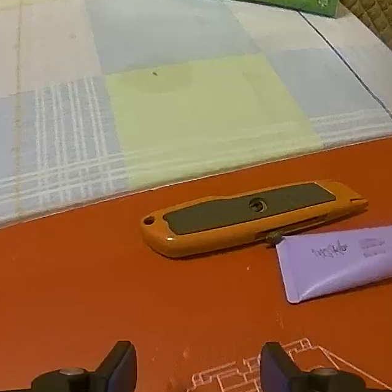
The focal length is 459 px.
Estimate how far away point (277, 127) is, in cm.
34.2
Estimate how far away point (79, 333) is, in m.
0.245
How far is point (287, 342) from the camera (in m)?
0.246
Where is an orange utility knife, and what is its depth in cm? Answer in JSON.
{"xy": [253, 226], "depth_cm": 27.1}
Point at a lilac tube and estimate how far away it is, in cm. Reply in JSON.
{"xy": [366, 260], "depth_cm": 25.5}
